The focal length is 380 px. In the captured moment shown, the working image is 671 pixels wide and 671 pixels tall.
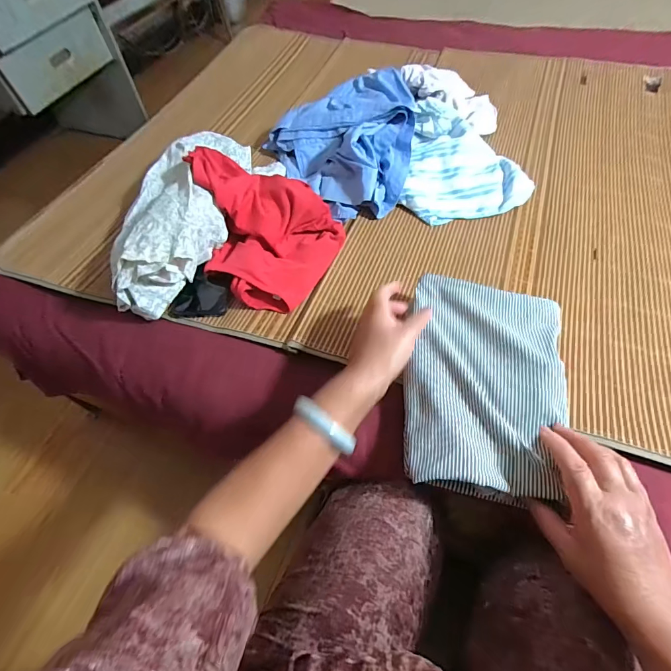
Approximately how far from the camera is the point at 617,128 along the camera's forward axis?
783 millimetres

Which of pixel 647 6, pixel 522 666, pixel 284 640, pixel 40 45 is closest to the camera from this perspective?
pixel 522 666

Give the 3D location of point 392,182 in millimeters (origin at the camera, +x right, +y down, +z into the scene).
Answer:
(98, -265, 656)

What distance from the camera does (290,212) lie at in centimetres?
59.0

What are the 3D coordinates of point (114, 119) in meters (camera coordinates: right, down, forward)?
(-0.971, -0.951, 1.669)

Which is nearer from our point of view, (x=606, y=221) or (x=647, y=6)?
(x=606, y=221)

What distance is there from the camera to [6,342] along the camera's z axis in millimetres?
604

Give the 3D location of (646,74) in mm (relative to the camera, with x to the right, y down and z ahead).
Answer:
(708, -594, 863)

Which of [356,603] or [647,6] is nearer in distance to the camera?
[356,603]

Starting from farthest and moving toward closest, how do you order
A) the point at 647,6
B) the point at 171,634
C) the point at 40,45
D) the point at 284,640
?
the point at 647,6 → the point at 40,45 → the point at 284,640 → the point at 171,634

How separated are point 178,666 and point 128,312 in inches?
17.10

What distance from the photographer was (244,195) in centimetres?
57.7

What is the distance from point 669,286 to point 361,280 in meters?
0.444

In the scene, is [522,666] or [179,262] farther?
[179,262]

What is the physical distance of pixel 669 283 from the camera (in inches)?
21.63

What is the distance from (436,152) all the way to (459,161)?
0.044 meters

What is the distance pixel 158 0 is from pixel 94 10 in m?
0.760

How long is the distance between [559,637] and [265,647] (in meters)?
0.289

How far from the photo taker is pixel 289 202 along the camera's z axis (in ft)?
1.925

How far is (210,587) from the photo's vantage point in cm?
27.6

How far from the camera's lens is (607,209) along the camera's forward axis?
0.643 m

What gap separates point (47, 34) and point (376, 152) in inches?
42.00

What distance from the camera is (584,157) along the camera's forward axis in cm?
73.2
